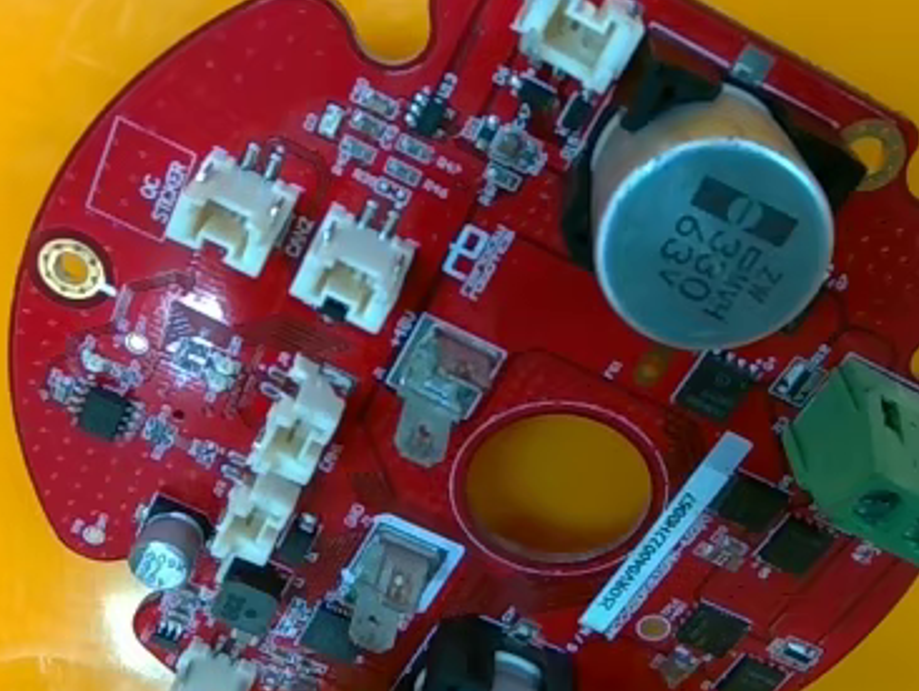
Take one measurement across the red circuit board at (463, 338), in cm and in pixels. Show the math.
True size ~ 9.1 cm
Edges: (12, 311), (910, 366)
Size in the image = sqrt((910 - 12)**2 + (366 - 311)**2) = 900 px
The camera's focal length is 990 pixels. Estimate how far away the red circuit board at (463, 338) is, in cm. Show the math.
Depth = focal length * true size / size in the image = 990 * 9.1 / 900 = 10.0 cm
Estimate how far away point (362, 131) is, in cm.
9.1
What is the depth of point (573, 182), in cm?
9.1
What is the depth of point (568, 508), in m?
0.108
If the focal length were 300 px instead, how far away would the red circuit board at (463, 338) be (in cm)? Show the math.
Depth = focal length * true size / size in the image = 300 * 9.1 / 900 = 3.0 cm
